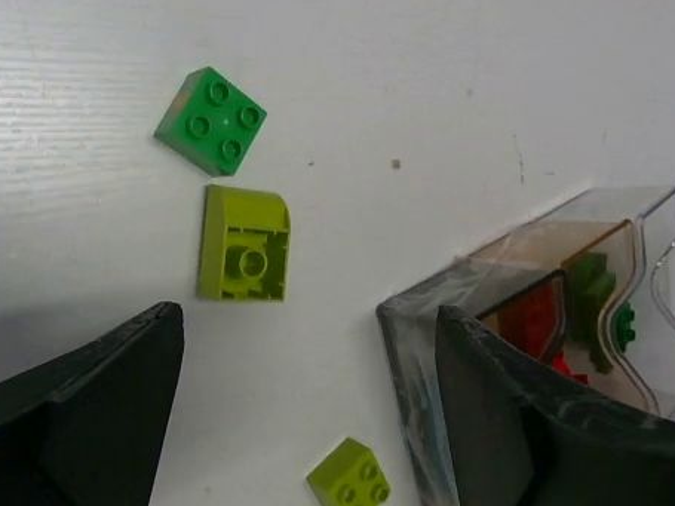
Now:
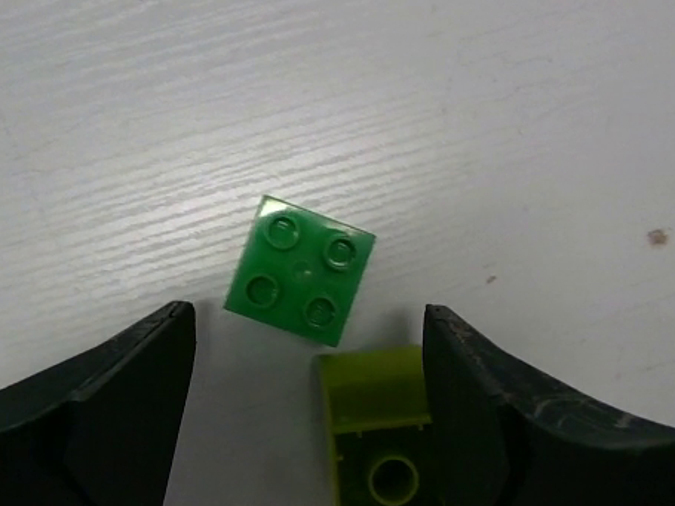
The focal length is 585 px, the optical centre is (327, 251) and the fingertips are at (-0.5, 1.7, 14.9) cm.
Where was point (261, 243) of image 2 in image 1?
[202, 96]
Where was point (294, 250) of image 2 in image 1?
[224, 106]
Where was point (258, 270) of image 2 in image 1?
[198, 113]
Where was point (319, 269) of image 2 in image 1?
[236, 123]
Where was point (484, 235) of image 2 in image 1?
[311, 135]
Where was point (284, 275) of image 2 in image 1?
[215, 120]
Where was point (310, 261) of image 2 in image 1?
[232, 116]
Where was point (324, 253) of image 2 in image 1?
[240, 113]
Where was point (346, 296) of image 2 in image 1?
[247, 144]
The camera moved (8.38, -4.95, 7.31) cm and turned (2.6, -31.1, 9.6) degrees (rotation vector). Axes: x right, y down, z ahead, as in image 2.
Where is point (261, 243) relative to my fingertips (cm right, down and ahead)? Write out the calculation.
Match in image 1: (202, 96)
Lens distortion: small
Corrected for the turn = (202, 96) rotated by (-2.6, 31.1, -9.6) degrees = (504, 117)
Shift in x = 504 − 261 = 243 px
Pixels from centre = 504 − 327 = 177 px
Depth = (focal length × move right − pixels from centre × move ahead) ÷ shift = (585 × 8.38 − 177 × 7.31) ÷ 243 = (4902.3 − 1293.87) ÷ 243 = 3608.43 ÷ 243 = 14.8 cm
Right of the camera = (x − centre x) × depth ÷ focal length = (261 − 327) × 14.8 ÷ 585 = -1.7 cm
Down from the camera = (y − centre y) × depth ÷ focal length = (243 − 251) × 14.8 ÷ 585 = -0.2 cm
Offset = (right, down, depth) − fingertips = (-1.7, -0.2, 14.8) − (-0.5, 1.7, 14.9) = (-1.2, -1.9, -0.1) cm
If I closed now, would that point be between the fingertips? maybe
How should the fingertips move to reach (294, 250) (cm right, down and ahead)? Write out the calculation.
Match in image 1: (224, 106)
Lens distortion: small
Corrected for the turn = (224, 106) rotated by (-2.6, 31.1, -9.6) degrees = (528, 121)
Shift in x = 528 − 294 = 234 px
Pixels from centre = 528 − 327 = 201 px
Depth = (focal length × move right − pixels from centre × move ahead) ÷ shift = (585 × 8.38 − 201 × 7.31) ÷ 234 = (4902.3 − 1469.31) ÷ 234 = 3432.99 ÷ 234 = 14.7 cm
Right of the camera = (x − centre x) × depth ÷ focal length = (294 − 327) × 14.7 ÷ 585 = -0.8 cm
Down from the camera = (y − centre y) × depth ÷ focal length = (250 − 251) × 14.7 ÷ 585 = 0.0 cm
Offset = (right, down, depth) − fingertips = (-0.8, 0.0, 14.7) − (-0.5, 1.7, 14.9) = (-0.3, -1.7, -0.2) cm
If I closed now, would that point be between the fingertips? maybe
